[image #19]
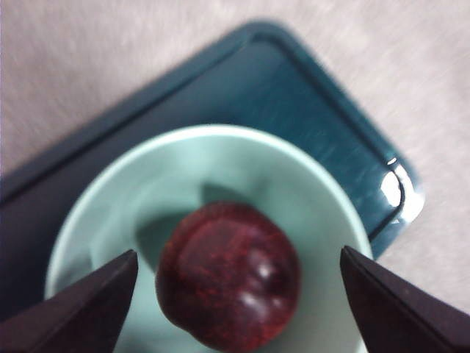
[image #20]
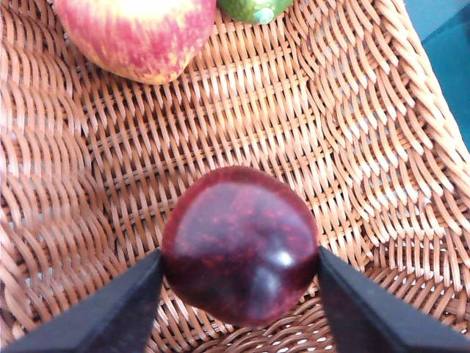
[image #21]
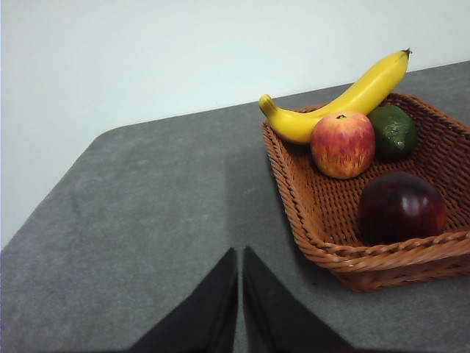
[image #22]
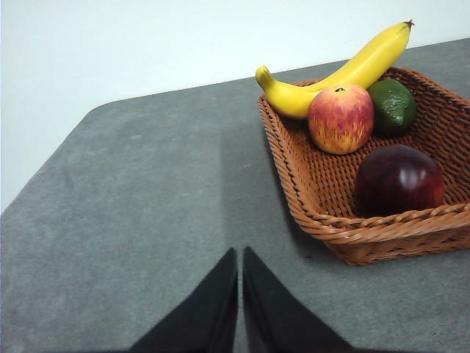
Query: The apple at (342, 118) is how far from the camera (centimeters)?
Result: 34.0
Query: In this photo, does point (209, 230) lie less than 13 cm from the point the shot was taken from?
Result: no
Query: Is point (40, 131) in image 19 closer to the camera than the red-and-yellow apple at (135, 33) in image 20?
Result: no
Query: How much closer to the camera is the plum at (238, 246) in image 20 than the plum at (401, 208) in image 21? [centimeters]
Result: 13.2
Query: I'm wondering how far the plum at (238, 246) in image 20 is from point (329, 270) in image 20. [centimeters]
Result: 3.0
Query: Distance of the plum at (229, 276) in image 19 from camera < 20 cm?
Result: yes
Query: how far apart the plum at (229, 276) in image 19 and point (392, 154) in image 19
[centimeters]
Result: 15.1
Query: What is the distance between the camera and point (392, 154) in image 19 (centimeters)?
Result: 22.2
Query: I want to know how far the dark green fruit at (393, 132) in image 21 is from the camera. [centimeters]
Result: 36.8
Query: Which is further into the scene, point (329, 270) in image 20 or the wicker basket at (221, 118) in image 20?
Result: wicker basket at (221, 118) in image 20
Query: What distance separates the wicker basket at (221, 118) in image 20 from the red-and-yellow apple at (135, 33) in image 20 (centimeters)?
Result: 6.9
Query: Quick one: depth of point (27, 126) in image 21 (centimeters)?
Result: 70.8
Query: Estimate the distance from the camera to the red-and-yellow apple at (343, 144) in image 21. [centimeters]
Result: 34.7
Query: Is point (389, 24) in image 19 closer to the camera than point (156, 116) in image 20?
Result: no
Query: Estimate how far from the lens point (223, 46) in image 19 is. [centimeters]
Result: 22.0
